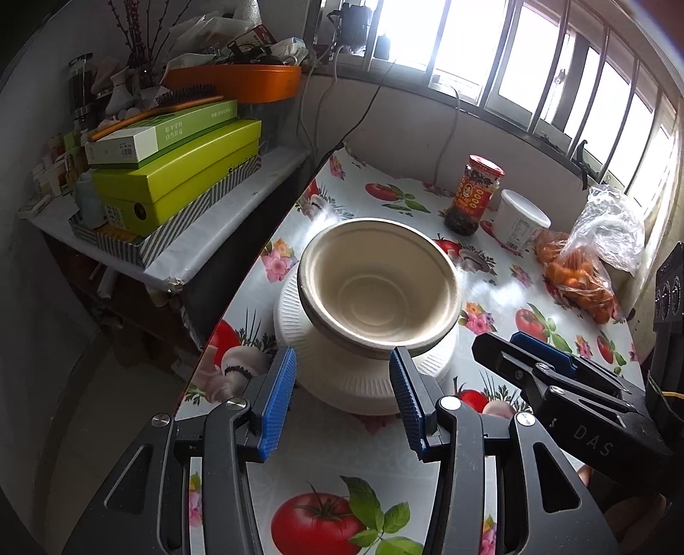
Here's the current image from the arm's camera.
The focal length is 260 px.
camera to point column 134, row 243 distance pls 10.9 inches
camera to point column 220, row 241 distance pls 13.0 inches
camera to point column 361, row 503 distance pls 5.8 inches
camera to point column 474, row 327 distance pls 11.2 inches
